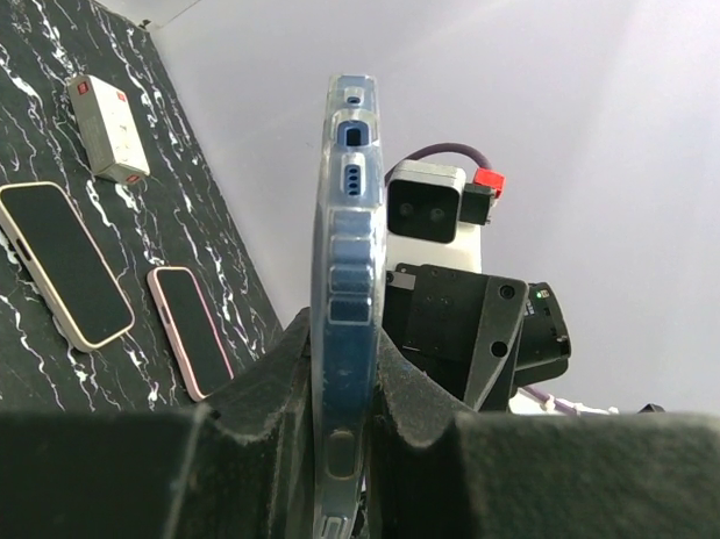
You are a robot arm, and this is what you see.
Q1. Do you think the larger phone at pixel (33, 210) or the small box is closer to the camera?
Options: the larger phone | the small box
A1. the larger phone

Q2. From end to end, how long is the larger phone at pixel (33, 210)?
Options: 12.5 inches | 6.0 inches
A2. 6.0 inches

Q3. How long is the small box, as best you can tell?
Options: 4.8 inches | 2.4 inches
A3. 4.8 inches

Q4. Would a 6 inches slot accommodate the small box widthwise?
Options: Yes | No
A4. Yes

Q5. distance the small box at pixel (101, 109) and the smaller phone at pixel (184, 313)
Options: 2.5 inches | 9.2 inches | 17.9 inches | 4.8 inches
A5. 9.2 inches

